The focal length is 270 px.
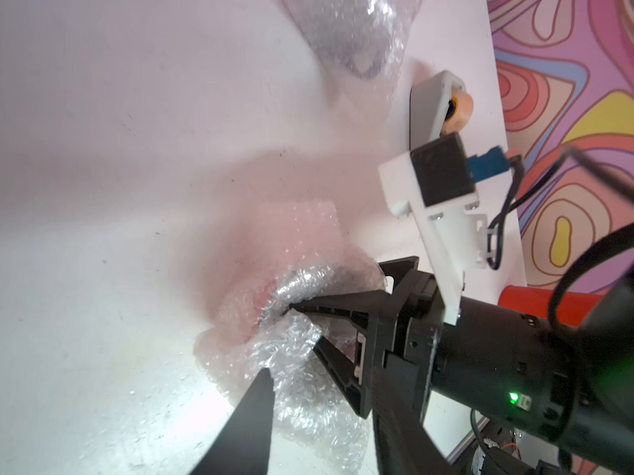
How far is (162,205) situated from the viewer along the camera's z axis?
0.199 metres

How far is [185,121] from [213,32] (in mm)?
79

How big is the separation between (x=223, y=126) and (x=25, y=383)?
203mm

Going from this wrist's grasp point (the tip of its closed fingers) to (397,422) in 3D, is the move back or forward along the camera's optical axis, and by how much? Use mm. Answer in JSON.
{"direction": "back", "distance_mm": 27}

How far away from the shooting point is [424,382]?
0.136m

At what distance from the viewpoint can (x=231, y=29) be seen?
0.752 ft

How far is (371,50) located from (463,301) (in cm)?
21.2

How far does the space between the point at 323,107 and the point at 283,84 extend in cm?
4.7

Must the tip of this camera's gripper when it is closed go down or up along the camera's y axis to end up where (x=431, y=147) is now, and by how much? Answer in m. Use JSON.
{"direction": "up", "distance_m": 0.094}

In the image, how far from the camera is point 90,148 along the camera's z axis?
7.01 inches

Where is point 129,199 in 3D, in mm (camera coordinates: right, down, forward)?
(-132, -25, 188)

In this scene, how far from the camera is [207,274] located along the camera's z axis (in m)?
0.214

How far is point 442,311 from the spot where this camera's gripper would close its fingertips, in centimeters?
8.2

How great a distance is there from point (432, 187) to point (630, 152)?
528mm

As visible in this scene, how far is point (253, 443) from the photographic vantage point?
6.9 centimetres

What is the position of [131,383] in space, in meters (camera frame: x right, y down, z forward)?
(-0.128, 0.094, 0.187)

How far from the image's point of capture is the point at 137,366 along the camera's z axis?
0.188 meters

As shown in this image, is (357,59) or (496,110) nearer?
(357,59)

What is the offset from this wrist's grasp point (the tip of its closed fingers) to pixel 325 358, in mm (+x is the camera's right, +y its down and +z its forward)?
(5, 24, 75)

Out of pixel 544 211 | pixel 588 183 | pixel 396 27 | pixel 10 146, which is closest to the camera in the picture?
pixel 10 146

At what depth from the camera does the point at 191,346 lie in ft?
0.678

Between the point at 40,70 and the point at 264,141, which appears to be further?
the point at 264,141

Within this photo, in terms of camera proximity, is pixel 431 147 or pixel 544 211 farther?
pixel 544 211

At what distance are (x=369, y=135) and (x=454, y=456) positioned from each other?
16.99 inches

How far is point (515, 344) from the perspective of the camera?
0.138 m

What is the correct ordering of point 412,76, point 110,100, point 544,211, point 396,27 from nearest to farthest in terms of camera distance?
point 110,100 < point 396,27 < point 412,76 < point 544,211

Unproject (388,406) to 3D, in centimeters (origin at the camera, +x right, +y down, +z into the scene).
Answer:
(2.0, 4.5, 7.6)
